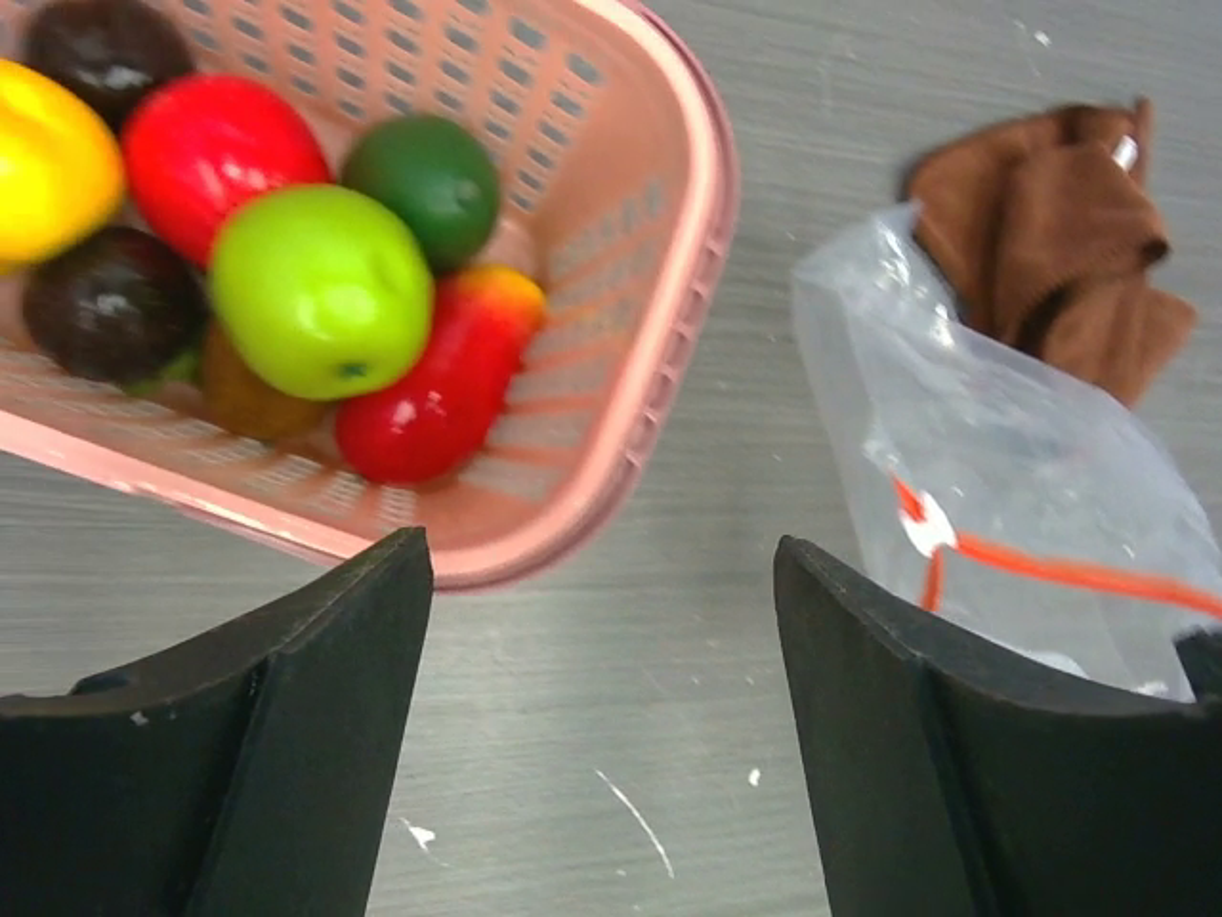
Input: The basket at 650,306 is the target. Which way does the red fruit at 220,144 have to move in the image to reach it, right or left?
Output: right
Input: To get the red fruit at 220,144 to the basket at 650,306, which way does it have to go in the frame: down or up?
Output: down
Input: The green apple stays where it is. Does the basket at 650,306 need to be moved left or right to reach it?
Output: left
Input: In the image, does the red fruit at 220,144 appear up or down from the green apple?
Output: up
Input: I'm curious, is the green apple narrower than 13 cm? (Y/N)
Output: Y.
